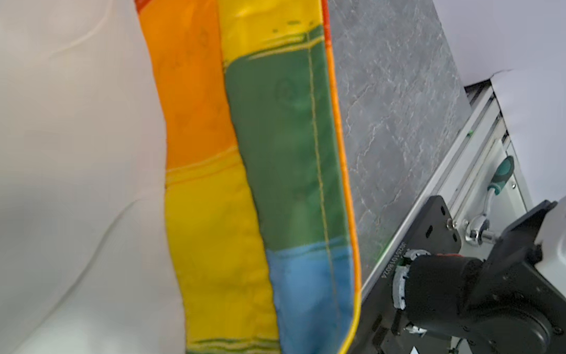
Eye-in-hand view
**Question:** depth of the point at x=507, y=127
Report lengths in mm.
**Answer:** 499 mm

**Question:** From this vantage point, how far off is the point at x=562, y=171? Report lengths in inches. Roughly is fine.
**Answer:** 19 in

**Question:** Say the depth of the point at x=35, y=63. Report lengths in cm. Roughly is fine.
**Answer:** 17 cm

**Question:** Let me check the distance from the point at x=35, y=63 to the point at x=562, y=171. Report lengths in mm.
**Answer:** 604 mm

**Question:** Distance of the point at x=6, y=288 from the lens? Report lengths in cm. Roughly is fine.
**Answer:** 16 cm

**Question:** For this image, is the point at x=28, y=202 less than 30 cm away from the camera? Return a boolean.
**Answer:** True

